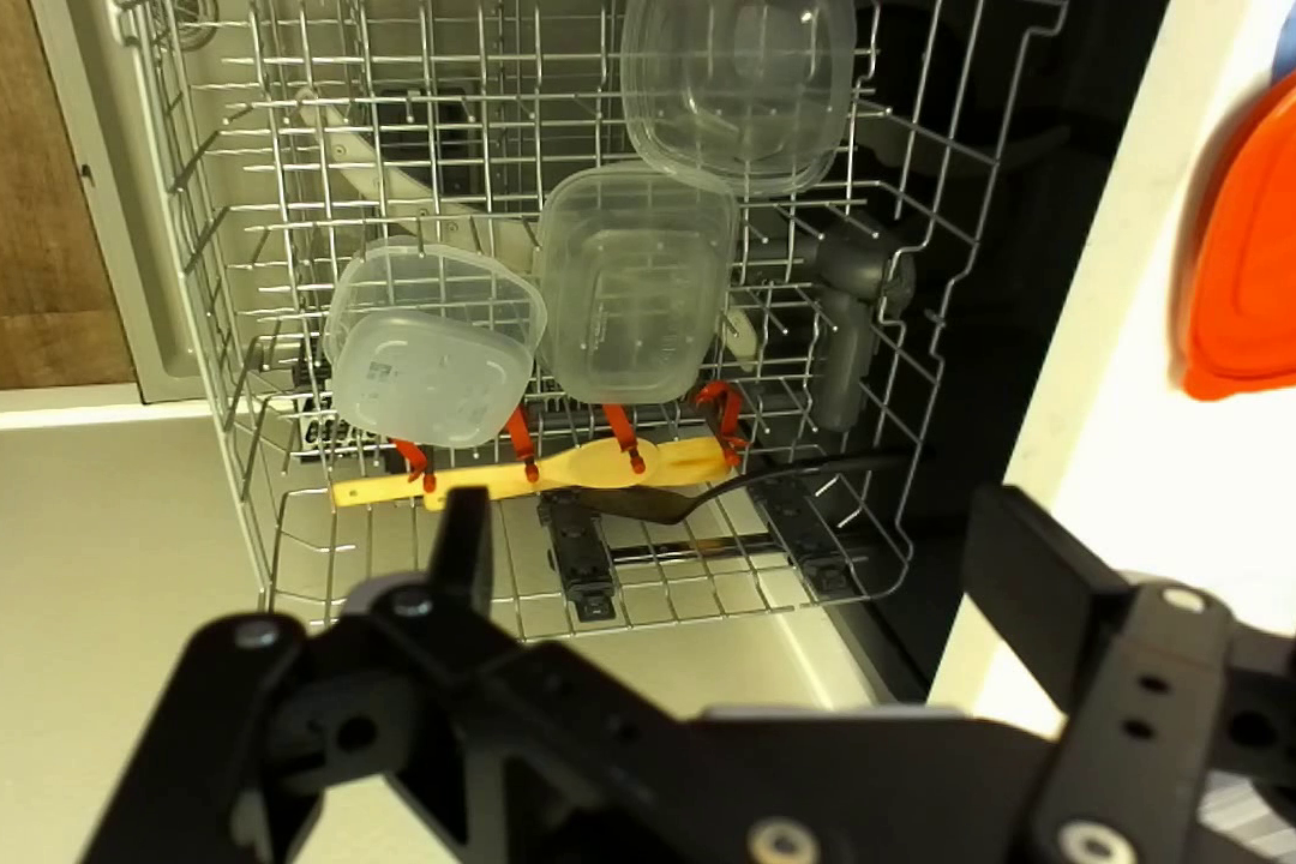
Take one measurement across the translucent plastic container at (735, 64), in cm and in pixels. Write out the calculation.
Real span ≈ 15.6 cm
Opposite edges: (624, 98), (850, 98)
Apparent span = 850 − 624 = 226 px
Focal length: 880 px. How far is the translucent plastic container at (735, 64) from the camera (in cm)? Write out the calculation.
Distance = focal length × real span / apparent span = 880 × 15.6 / 226 = 60.7 cm
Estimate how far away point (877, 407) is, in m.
0.782
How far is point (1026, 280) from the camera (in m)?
0.582
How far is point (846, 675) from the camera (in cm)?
81.7
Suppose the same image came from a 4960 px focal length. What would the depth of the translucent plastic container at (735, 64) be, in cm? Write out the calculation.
Distance = focal length × real span / apparent span = 4960 × 15.6 / 226 = 342.4 cm
